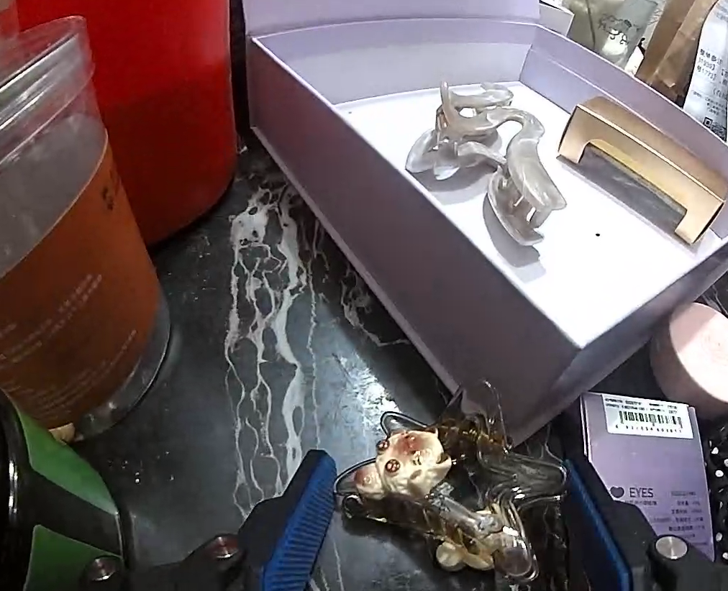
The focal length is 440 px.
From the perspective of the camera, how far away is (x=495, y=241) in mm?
185

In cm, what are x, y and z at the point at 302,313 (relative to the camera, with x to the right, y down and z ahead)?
(-2.3, 0.6, 16.2)

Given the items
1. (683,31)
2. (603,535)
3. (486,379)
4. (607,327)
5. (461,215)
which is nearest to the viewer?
(603,535)

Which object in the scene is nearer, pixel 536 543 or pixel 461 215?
pixel 536 543

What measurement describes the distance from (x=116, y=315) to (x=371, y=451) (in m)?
0.087

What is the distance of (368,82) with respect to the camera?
0.842 ft

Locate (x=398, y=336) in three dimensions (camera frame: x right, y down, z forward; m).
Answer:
(0.012, 0.015, 0.157)

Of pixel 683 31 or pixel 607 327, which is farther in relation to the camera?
pixel 683 31

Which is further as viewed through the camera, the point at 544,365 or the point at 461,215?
the point at 461,215

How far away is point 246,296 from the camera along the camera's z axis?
0.542 feet

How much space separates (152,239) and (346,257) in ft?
0.279

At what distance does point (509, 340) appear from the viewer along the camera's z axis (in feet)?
0.349

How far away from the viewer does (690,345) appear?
0.439ft

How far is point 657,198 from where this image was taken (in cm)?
20.0

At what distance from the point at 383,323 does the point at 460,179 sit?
0.096m

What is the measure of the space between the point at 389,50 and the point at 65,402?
0.249 m

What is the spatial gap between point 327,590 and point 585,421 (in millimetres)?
93

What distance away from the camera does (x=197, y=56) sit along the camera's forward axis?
5.46 inches

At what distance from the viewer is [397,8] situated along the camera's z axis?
0.230m

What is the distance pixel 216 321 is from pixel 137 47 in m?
0.103

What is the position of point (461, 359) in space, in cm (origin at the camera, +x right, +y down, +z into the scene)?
(2.9, 1.9, 13.0)

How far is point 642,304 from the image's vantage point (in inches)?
3.77

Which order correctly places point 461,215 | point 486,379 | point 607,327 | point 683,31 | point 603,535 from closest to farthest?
point 603,535
point 607,327
point 486,379
point 461,215
point 683,31
